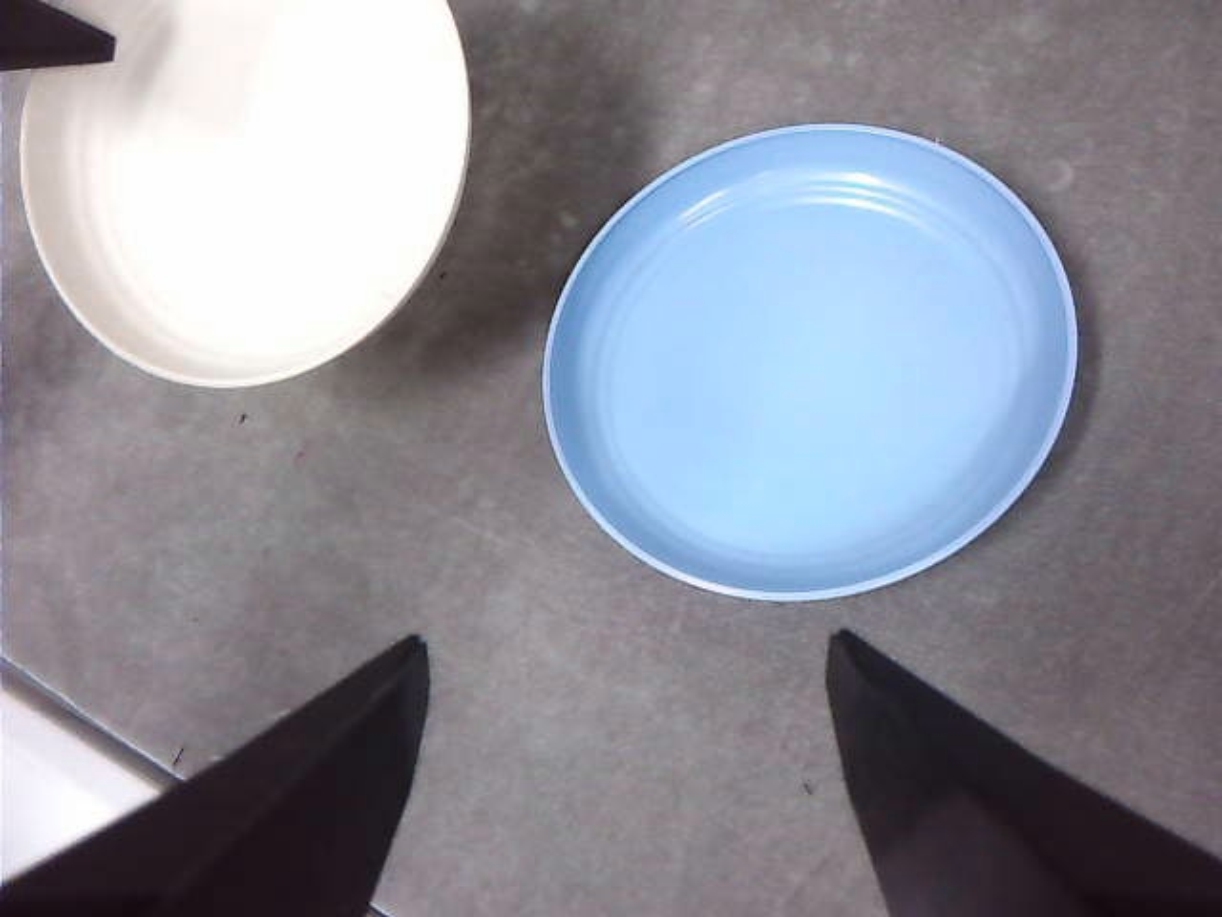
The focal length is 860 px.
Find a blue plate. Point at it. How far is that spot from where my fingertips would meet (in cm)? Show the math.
Where the fingertips would meet: at (633, 662), depth ≈ 12.3 cm
Blue plate: at (812, 365), depth ≈ 34.7 cm
Forward = object depth − fingertip depth = 34.7 − 12.3 = 22.4 cm
Right of the fingertips ≈ 7.4 cm
Down from the fingertips ≈ -6.6 cm
Distance = √(forward² + right² + down²) = √(22.4² + 7.4² + (-6.6)²) = 24.5 cm
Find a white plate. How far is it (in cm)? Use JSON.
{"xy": [239, 182], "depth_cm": 36.5}
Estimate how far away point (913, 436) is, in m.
0.324
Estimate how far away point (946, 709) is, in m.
0.097
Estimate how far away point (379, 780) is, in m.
0.103
